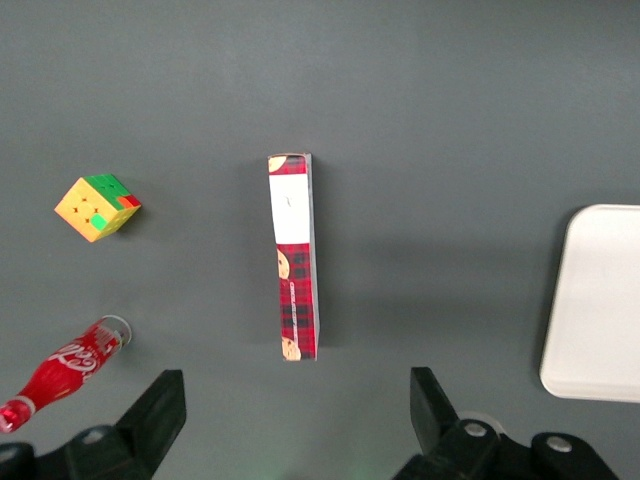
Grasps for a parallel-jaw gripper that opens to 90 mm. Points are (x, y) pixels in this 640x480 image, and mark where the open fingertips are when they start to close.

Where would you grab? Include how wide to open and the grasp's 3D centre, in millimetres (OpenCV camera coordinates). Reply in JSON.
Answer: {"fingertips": [[72, 183], [130, 230]], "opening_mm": 89, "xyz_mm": [-280, -48, 487]}

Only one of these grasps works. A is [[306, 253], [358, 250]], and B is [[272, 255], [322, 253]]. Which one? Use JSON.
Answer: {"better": "B", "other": "finger_hits_object"}

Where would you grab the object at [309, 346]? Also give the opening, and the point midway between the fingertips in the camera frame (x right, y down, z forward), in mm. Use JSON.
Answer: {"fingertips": [[273, 256], [320, 255]], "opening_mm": 55, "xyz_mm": [-30, 13, 453]}

